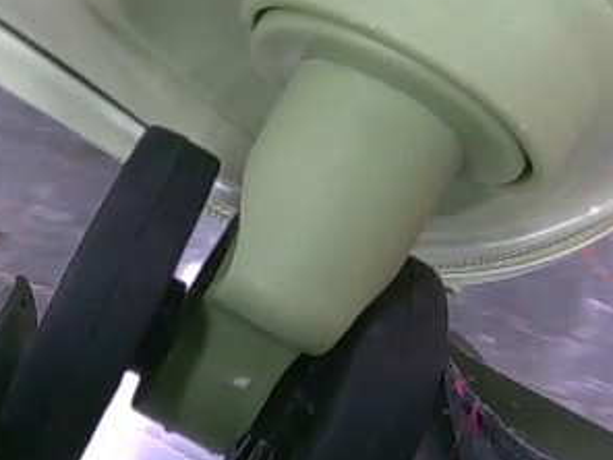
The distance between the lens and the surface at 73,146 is 0.317 metres.
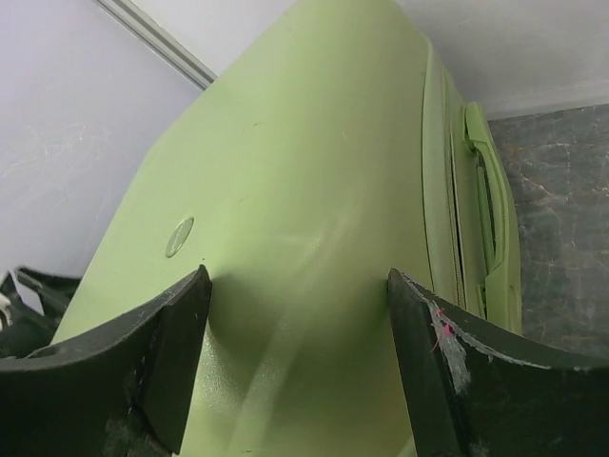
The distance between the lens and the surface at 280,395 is 0.134 metres.
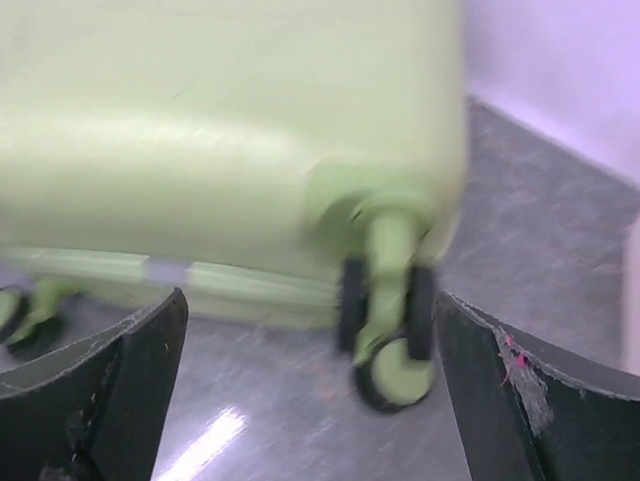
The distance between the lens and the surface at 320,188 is 0.221 metres.
